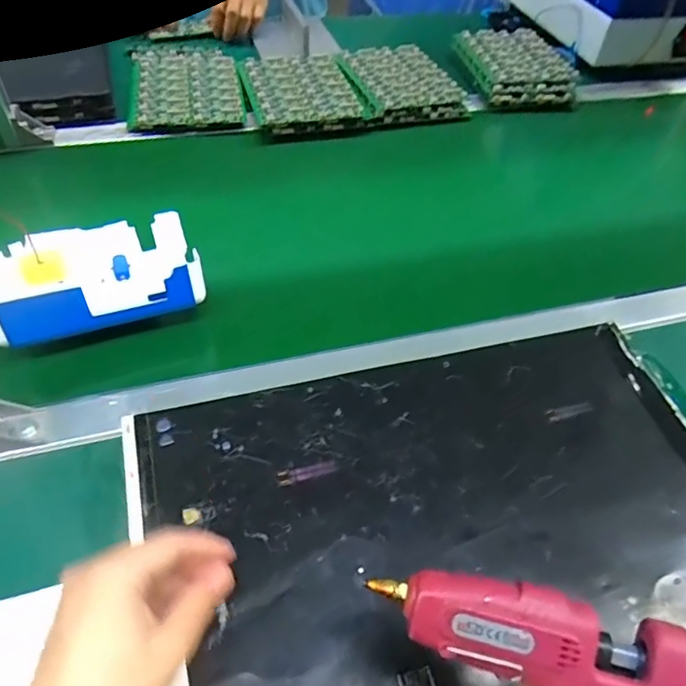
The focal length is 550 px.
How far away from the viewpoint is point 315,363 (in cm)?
54.6

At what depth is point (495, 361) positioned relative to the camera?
0.544m

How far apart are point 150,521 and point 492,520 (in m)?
0.264

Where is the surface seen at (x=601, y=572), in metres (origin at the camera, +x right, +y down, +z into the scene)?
(0.197, 0.174, 0.420)

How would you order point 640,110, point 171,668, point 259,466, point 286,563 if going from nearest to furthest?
point 171,668 < point 286,563 < point 259,466 < point 640,110

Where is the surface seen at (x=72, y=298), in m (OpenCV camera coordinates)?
(-0.232, -0.038, 0.475)

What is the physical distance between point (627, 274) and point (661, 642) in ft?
4.705

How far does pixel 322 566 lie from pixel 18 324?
31.3 centimetres

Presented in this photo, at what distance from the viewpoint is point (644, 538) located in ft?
1.480

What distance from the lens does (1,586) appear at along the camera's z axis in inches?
15.29

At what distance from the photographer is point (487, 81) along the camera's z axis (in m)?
0.865

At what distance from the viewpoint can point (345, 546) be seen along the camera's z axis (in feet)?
1.374

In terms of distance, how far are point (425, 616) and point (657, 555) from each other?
0.256 metres

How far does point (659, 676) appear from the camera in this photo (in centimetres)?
27.3

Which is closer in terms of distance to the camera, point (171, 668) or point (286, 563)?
point (171, 668)

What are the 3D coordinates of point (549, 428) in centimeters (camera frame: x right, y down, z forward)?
(19.0, 7.9, 50.9)

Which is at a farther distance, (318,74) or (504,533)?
(318,74)

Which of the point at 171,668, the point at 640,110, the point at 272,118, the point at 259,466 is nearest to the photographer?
the point at 171,668

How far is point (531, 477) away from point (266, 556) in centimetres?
22.8

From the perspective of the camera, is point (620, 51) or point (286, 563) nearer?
point (286, 563)

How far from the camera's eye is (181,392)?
497 mm

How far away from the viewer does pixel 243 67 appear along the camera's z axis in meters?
0.832

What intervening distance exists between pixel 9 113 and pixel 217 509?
565 mm
